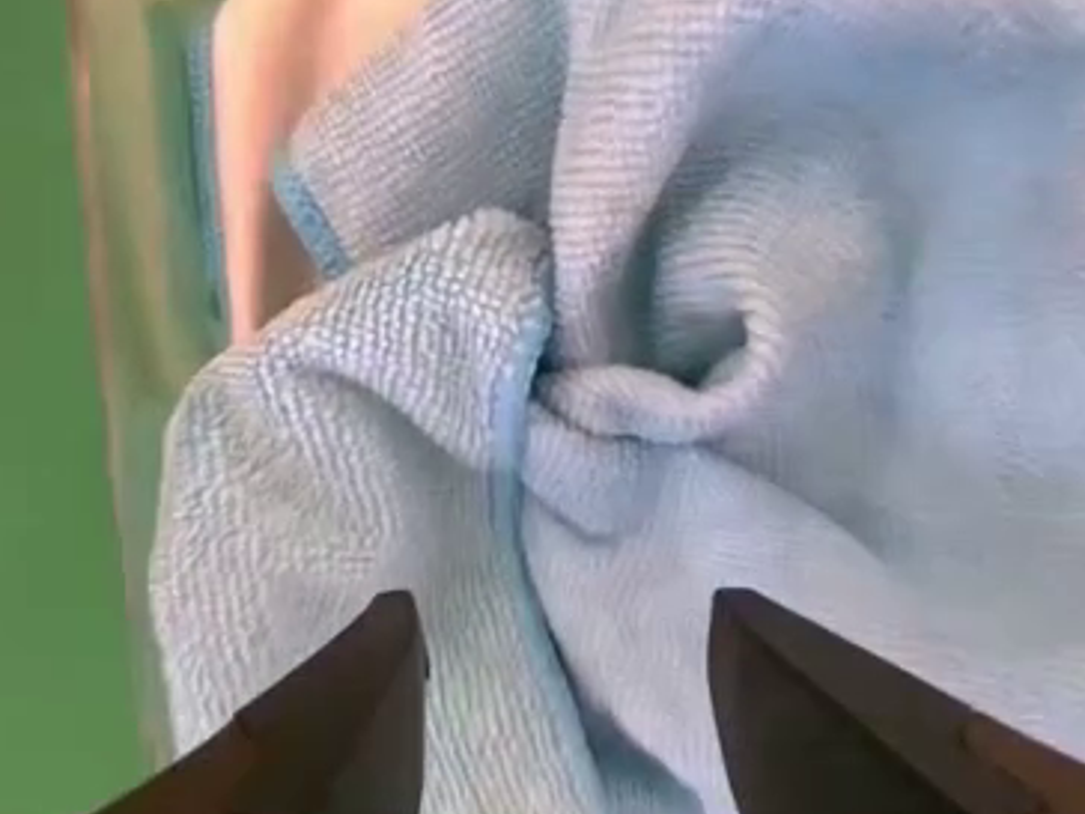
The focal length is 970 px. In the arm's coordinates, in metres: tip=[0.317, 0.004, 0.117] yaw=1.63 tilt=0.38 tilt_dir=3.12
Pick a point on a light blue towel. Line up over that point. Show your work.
Light blue towel: at (859, 401)
Spot straight below the gripper: (522, 604)
Error right in the picture ≈ 0.056 m
Error up in the picture ≈ 0.035 m
Picture right, in the arm's axes = (cos(yaw), sin(yaw)) = (cos(1.63), sin(1.63)) = (-0.059, 0.998)
Picture up, in the arm's axes = (-sin(yaw), cos(yaw)) = (-0.998, -0.059)
Move = error right × picture right + error up × picture up = 0.056 × (-0.059, 0.998) + 0.035 × (-0.998, -0.059) = (-0.038, 0.054) m
Target = tip + move = (0.317, 0.004) + (-0.038, 0.054) = (0.279, 0.058) m
Distance to move = √((-0.038)² + 0.054²) = 0.066 m
Already lined up (within 0.02 m)? 0.066 ≥ 0.02, so no
